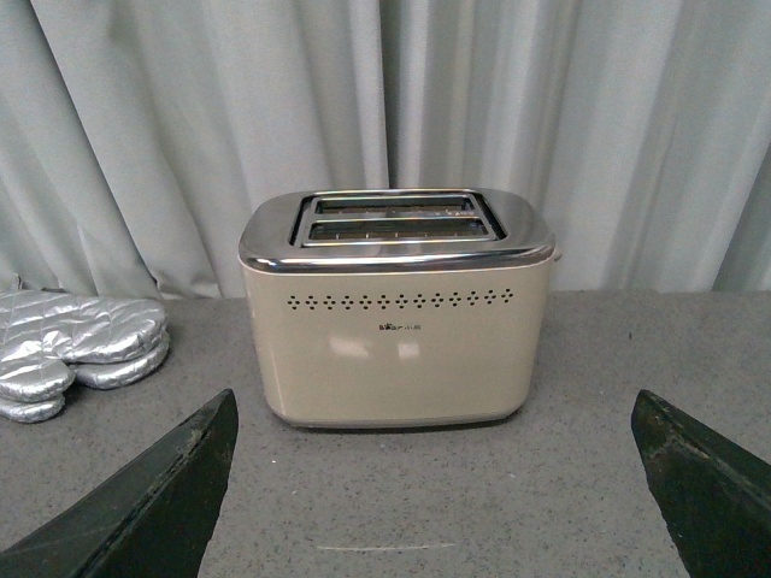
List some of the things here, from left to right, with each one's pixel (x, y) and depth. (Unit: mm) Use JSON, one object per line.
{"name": "silver oven mitt", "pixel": [49, 341], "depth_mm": 496}
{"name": "white curtain", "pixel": [140, 140], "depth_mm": 525}
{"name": "beige toaster", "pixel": [400, 307], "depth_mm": 361}

